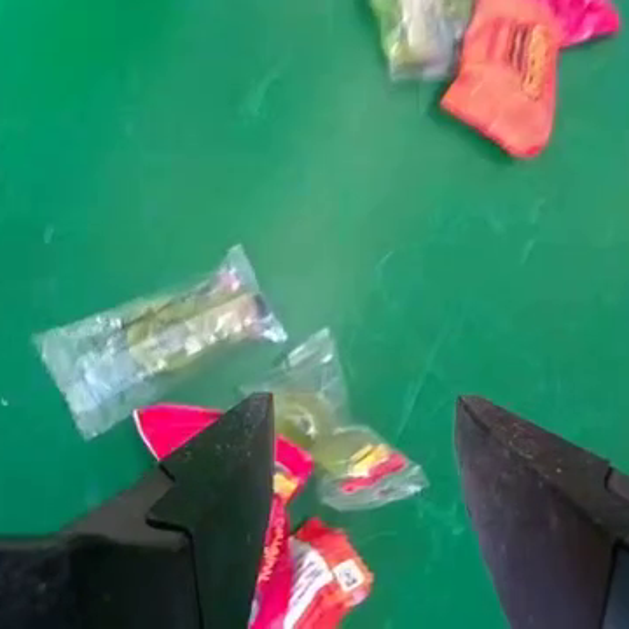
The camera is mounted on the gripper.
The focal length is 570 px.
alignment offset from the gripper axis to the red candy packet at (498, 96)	71 mm right, 63 mm up
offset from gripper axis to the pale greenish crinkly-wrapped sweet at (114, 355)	79 mm left, 22 mm down
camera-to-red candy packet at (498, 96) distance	253 mm
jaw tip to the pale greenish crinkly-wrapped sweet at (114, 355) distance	115 mm
